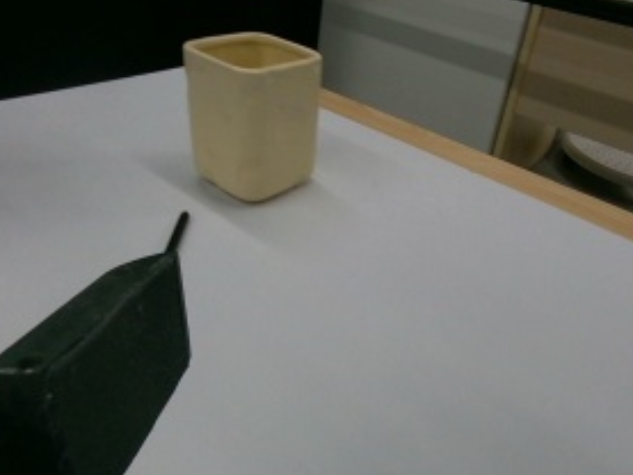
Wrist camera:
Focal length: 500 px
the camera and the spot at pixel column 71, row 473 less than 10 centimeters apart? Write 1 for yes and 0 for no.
1
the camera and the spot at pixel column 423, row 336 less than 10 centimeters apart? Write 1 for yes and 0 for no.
0
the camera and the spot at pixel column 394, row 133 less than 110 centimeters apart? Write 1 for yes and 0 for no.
1
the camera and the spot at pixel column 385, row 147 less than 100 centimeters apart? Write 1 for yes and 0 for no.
1
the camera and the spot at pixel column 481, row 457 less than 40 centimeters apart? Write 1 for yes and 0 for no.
1
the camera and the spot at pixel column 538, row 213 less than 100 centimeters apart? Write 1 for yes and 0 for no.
1
